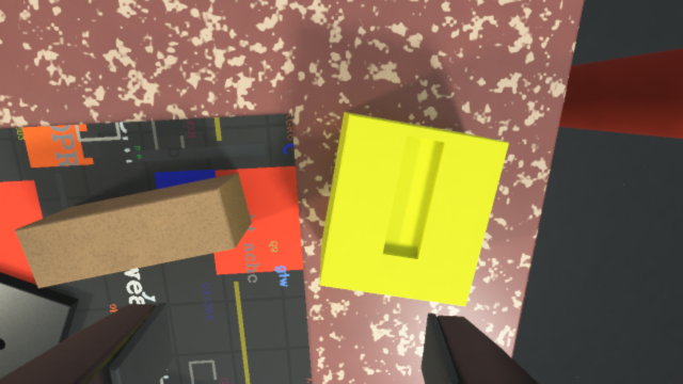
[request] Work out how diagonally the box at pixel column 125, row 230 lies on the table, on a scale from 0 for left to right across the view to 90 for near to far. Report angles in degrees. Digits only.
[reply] 11
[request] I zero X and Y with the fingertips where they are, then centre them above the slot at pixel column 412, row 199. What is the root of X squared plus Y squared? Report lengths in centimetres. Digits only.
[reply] 5
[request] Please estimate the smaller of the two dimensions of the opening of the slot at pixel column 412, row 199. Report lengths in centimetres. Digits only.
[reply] 2
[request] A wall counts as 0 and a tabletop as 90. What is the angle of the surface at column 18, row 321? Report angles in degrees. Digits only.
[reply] 90
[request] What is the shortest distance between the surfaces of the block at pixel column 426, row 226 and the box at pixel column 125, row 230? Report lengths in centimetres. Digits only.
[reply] 5
